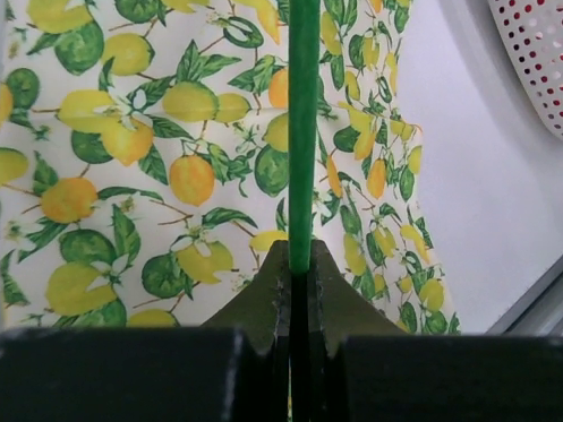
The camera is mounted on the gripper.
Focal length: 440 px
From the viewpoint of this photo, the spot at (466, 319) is 0.32 metres away.
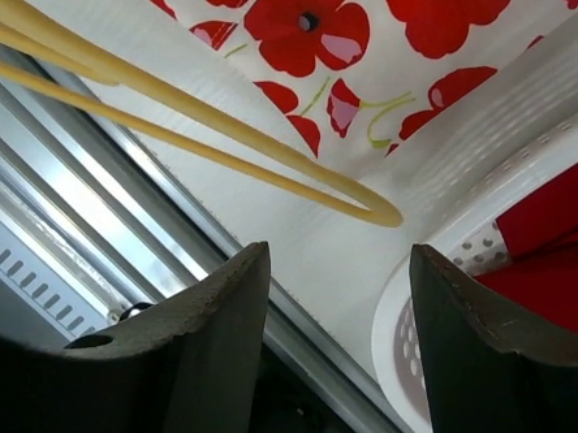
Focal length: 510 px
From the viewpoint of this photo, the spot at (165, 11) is 0.26 metres away.
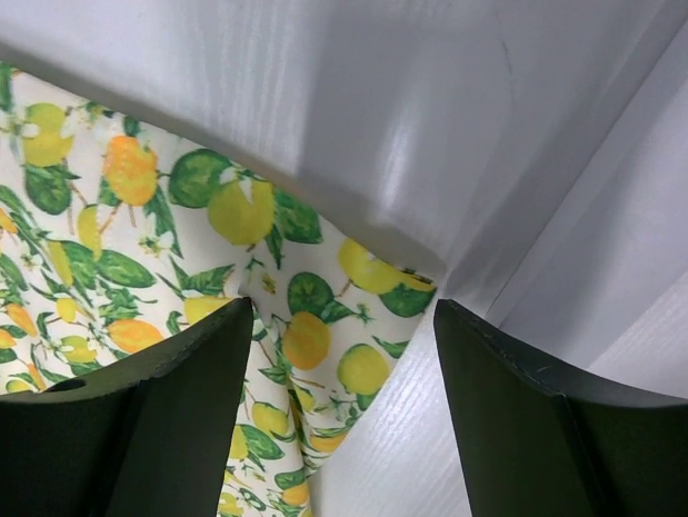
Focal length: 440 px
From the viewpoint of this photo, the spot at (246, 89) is 0.13 metres away.
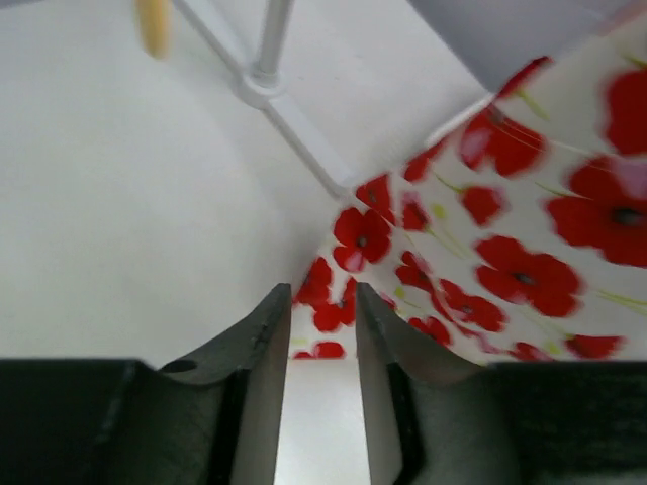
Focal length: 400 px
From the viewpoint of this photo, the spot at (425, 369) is 0.07 metres away.
